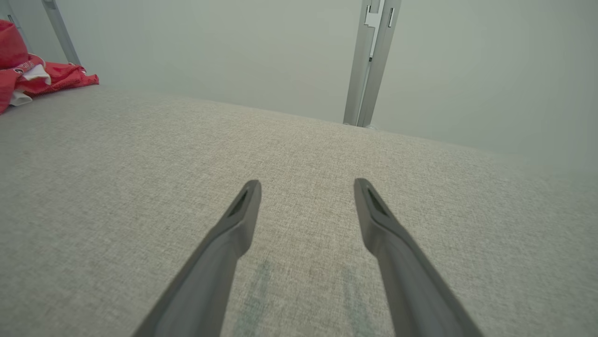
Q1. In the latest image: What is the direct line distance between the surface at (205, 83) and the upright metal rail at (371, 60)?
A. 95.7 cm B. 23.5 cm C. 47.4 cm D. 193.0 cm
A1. C

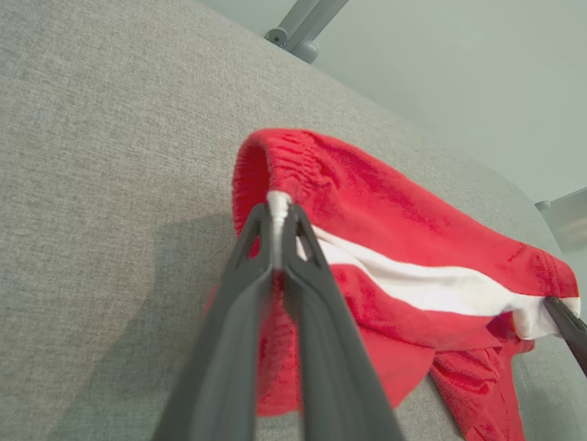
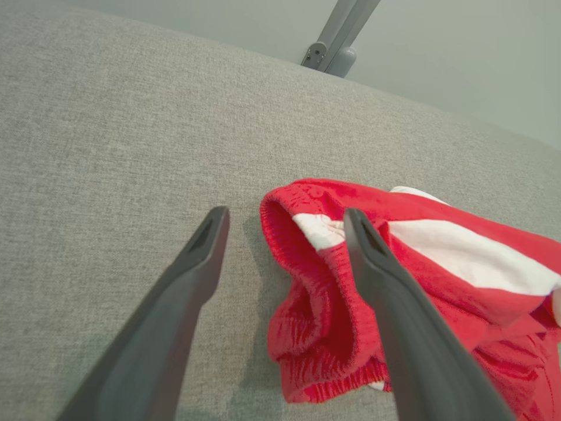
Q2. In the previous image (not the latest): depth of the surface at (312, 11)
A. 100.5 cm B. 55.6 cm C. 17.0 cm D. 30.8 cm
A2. B

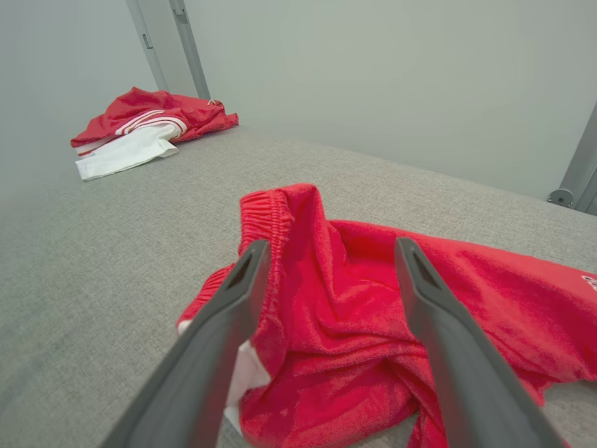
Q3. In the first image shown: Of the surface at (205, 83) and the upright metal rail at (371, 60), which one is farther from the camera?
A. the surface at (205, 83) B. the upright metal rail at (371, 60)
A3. A

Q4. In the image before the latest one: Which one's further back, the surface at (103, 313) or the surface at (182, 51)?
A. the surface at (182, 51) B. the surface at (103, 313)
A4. A

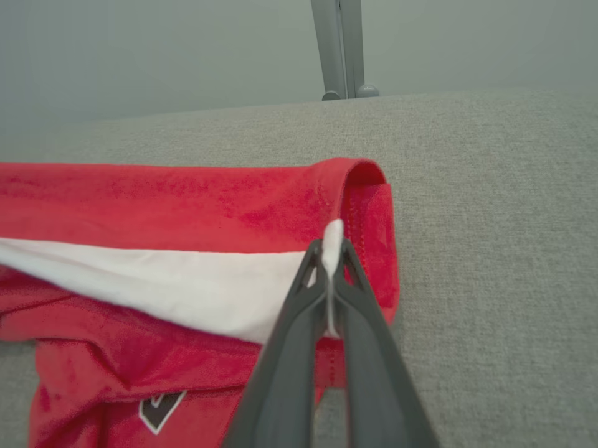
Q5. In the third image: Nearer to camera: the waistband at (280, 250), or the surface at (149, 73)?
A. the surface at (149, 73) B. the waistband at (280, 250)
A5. B

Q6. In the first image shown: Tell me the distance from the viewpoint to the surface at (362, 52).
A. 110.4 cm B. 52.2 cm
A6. B

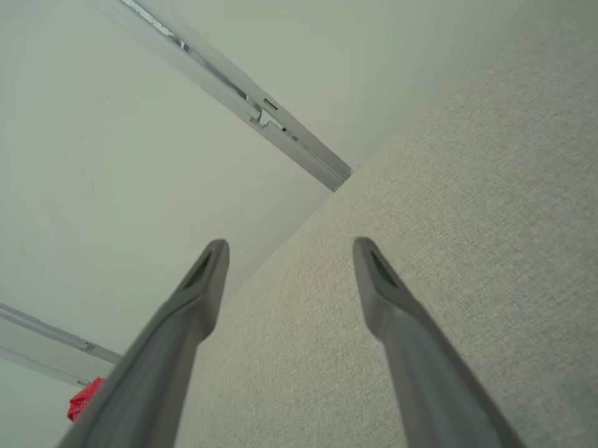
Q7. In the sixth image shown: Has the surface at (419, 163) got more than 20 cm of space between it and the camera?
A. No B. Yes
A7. B

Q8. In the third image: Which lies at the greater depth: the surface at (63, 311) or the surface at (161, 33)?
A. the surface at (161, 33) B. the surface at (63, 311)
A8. A

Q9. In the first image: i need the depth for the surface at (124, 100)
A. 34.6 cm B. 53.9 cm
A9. A

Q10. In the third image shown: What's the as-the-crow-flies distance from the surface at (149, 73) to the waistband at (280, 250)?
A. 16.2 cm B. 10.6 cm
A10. A

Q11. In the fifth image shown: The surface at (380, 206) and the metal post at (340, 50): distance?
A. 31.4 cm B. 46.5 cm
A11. B

